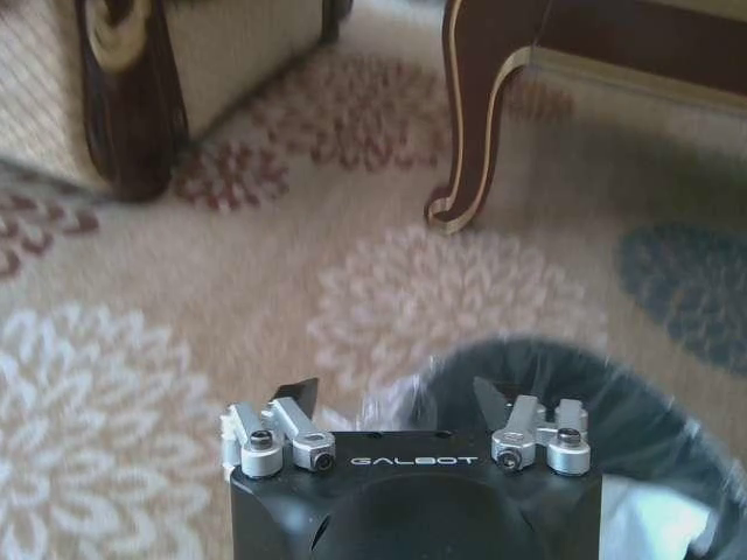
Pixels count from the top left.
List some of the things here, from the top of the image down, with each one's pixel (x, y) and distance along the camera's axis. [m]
- dark wooden table: [676, 49]; 0.528 m
- beige upholstered sofa: [99, 95]; 0.605 m

